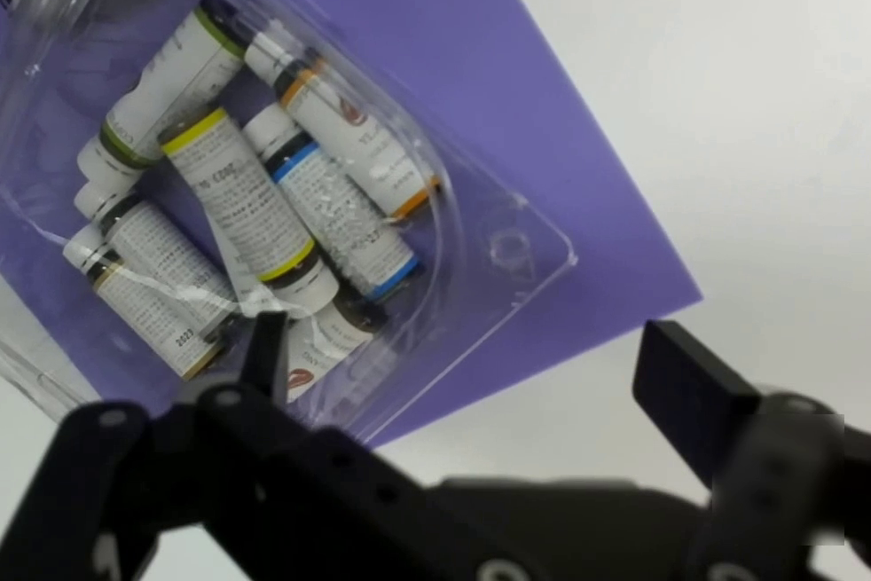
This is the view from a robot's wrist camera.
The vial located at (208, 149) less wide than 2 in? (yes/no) yes
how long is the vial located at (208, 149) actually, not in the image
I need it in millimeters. Approximately 80 mm.
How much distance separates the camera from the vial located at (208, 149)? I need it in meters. The depth is 0.208 m.
